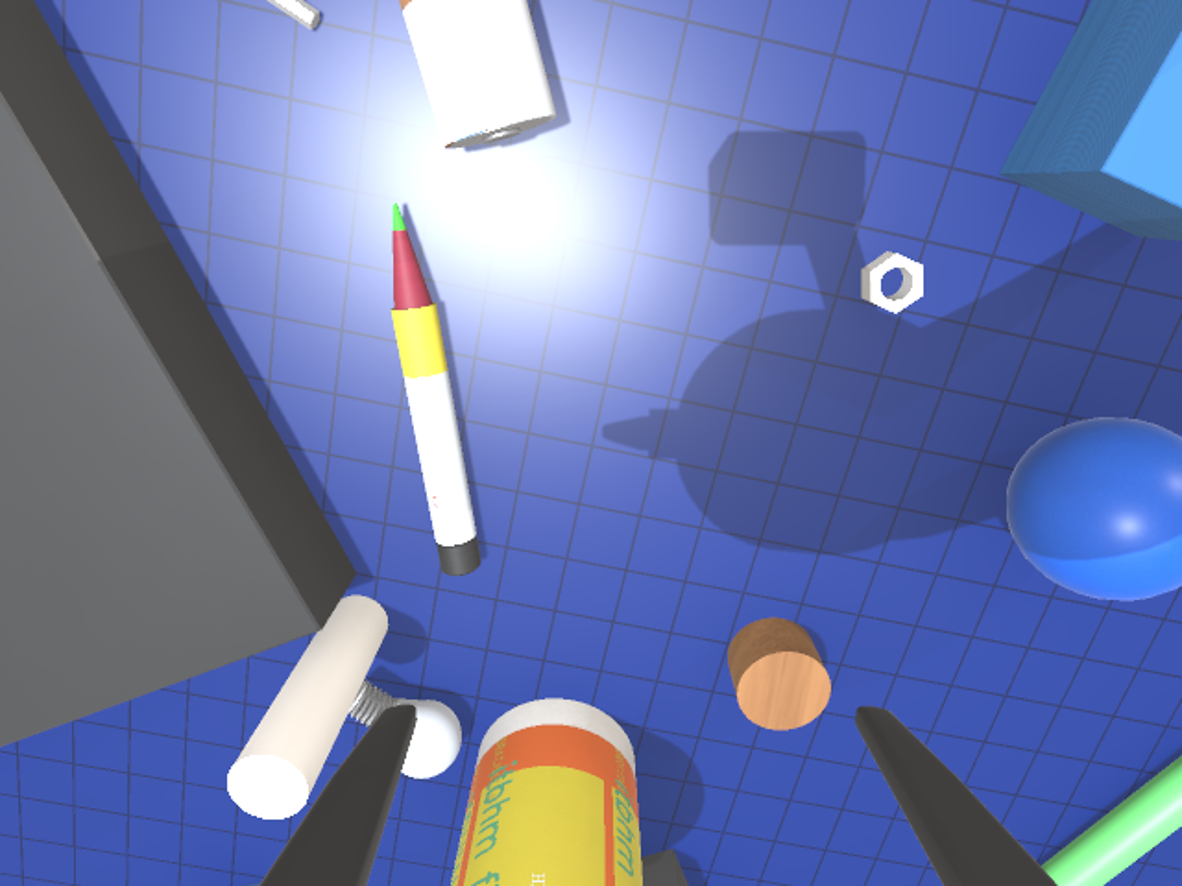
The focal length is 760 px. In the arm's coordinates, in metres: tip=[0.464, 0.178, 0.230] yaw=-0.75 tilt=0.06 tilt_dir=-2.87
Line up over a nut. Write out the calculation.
Nut: at (904, 292)
Spot straight below the gripper: (614, 408)
Gap right in the image ≈ 0.089 m
Gap up in the image ≈ 0.042 m
Image right, in the arm's axes = (cos(yaw), sin(yaw)) = (cos(-0.75), sin(-0.75)) = (0.732, -0.682)
Image up, in the arm's axes = (-sin(yaw), cos(yaw)) = (0.682, 0.732)
Move = gap right × image right + gap up × image up = 0.089 × (0.732, -0.682) + 0.042 × (0.682, 0.732) = (0.094, -0.030) m
Goal = tip + move = (0.464, 0.178) + (0.094, -0.030) = (0.558, 0.148) m
Length of the move = √(0.094² + (-0.030)²) = 0.099 m
Lined up to begin with (within 0.02 m)? 0.099 ≥ 0.02, so no
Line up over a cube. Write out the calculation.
Cube: at (1112, 120)
Spot straight below the gripper: (614, 408)
Gap right in the image ≈ 0.119 m
Gap up in the image ≈ 0.091 m
Image right, in the arm's axes = (cos(yaw), sin(yaw)) = (cos(-0.75), sin(-0.75)) = (0.732, -0.682)
Image up, in the arm's axes = (-sin(yaw), cos(yaw)) = (0.682, 0.732)
Move = gap right × image right + gap up × image up = 0.119 × (0.732, -0.682) + 0.091 × (0.682, 0.732) = (0.149, -0.015) m
Goal = tip + move = (0.464, 0.178) + (0.149, -0.015) = (0.613, 0.163) m
Length of the move = √(0.149² + (-0.015)²) = 0.150 m
Lined up to begin with (within 0.02 m)? 0.150 ≥ 0.02, so no
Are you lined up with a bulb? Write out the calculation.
Bulb: at (429, 733)
Spot straight below the gripper: (614, 408)
Gap right in the image ≈ -0.064 m
Gap up in the image ≈ -0.117 m
Image right, in the arm's axes = (cos(yaw), sin(yaw)) = (cos(-0.75), sin(-0.75)) = (0.732, -0.682)
Image up, in the arm's axes = (-sin(yaw), cos(yaw)) = (0.682, 0.732)
Move = gap right × image right + gap up × image up = -0.064 × (0.732, -0.682) + (-0.117) × (0.682, 0.732) = (-0.127, -0.042) m
Goal = tip + move = (0.464, 0.178) + (-0.127, -0.042) = (0.337, 0.136) m
Length of the move = √((-0.127)² + (-0.042)²) = 0.134 m
Lined up (within 0.02 m)? 0.134 ≥ 0.02, so no
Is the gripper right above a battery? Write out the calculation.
Battery: at (479, 67)
Spot straight below the gripper: (614, 408)
Gap right in the image ≈ -0.039 m
Gap up in the image ≈ 0.100 m
Image right, in the arm's axes = (cos(yaw), sin(yaw)) = (cos(-0.75), sin(-0.75)) = (0.732, -0.682)
Image up, in the arm's axes = (-sin(yaw), cos(yaw)) = (0.682, 0.732)
Move = gap right × image right + gap up × image up = -0.039 × (0.732, -0.682) + 0.100 × (0.682, 0.732) = (0.040, 0.100) m
Goal = tip + move = (0.464, 0.178) + (0.040, 0.100) = (0.504, 0.278) m
Length of the move = √(0.040² + 0.100²) = 0.108 m
Lined up (within 0.02 m)? 0.108 ≥ 0.02, so no
